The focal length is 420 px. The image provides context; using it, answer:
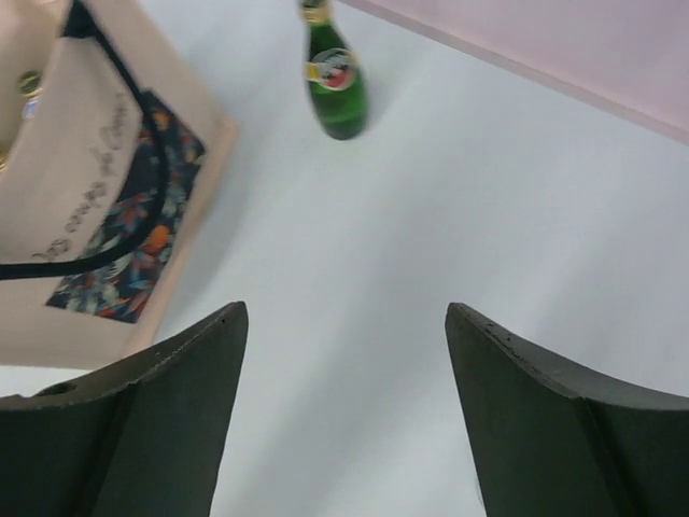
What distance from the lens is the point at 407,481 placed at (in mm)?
420

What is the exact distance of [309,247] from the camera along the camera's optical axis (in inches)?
19.85

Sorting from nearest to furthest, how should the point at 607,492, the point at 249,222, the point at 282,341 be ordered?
1. the point at 607,492
2. the point at 282,341
3. the point at 249,222

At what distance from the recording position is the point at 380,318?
0.47 m

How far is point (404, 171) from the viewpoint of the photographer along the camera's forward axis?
1.684 feet

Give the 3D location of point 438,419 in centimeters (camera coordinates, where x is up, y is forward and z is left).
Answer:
(-16.3, 43.2, -9.2)

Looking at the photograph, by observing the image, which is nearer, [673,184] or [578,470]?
[578,470]

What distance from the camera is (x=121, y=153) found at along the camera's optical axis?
1.198 ft

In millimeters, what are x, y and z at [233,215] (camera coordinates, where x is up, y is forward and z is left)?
(57, 531, 147)

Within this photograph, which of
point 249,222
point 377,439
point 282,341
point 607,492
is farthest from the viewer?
point 249,222

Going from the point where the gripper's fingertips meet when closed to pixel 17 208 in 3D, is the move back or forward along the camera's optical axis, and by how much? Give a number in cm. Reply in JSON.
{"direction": "forward", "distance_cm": 13.9}

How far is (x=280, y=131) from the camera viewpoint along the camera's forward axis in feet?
1.82

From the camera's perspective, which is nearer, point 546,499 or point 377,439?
point 546,499

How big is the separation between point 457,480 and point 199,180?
446 millimetres

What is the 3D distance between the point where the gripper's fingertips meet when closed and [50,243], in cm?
29.5

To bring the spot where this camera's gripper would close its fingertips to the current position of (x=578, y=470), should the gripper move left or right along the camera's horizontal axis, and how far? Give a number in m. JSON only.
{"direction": "right", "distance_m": 0.037}

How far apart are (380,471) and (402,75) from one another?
476mm

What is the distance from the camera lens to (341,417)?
1.463 feet

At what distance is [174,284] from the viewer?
0.51 m

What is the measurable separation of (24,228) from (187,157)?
0.21m

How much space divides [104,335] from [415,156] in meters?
0.40

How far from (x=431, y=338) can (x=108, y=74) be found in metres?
0.39

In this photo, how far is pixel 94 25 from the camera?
0.31 meters

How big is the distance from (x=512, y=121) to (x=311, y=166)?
0.834ft

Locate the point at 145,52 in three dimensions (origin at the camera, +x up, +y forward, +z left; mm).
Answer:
(197, 393, 192)

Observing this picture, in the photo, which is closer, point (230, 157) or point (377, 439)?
point (377, 439)

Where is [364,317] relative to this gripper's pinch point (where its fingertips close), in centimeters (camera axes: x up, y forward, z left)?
(-4.6, 32.2, -1.8)
